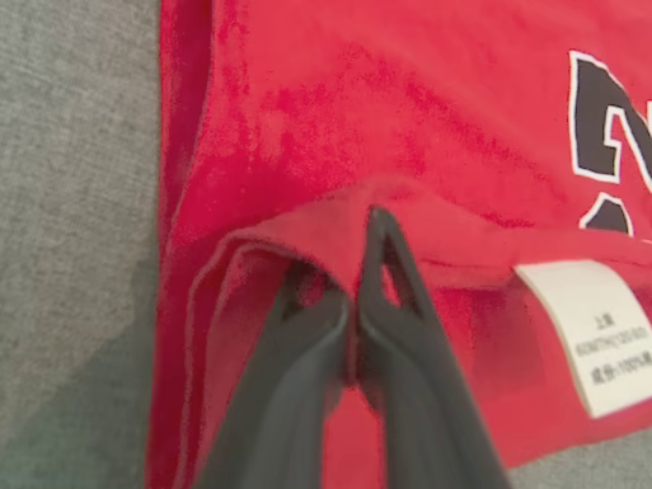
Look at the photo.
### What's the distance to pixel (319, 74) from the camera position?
About 0.143 m

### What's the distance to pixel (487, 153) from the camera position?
About 0.175 m

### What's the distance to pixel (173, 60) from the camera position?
About 0.124 m

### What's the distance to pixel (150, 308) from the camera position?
About 0.120 m

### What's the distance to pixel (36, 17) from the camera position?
About 0.109 m

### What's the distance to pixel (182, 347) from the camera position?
About 0.120 m

